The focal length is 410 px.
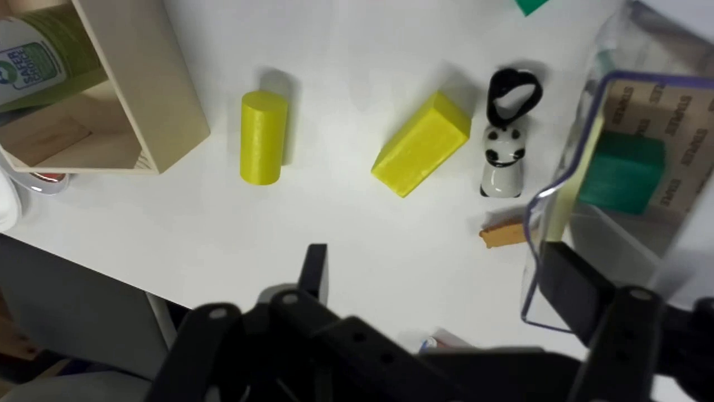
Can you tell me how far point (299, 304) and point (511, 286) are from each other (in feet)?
0.874

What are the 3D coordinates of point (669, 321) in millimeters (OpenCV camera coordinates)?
(85, 32, 112)

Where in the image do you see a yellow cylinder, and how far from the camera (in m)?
(263,138), 0.279 m

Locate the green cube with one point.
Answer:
(627, 172)

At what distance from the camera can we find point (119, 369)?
1.002m

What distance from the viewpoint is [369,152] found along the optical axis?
29.6cm

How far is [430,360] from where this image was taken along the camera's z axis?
0.091 m

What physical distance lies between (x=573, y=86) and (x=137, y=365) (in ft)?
3.533

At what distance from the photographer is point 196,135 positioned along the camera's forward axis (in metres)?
0.307

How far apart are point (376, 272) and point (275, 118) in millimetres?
168

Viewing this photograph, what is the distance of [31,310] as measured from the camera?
954mm

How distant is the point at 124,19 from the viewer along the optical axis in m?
0.242

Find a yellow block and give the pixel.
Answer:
(421, 145)

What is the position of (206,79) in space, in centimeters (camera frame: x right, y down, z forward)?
(-11.0, -9.0, 29.5)

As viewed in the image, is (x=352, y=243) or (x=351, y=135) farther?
(x=352, y=243)

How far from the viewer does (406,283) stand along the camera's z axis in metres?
0.366

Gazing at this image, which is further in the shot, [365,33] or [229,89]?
[229,89]

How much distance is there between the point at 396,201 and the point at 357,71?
104 millimetres

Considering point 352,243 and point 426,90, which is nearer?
point 426,90

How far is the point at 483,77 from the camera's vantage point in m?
0.244
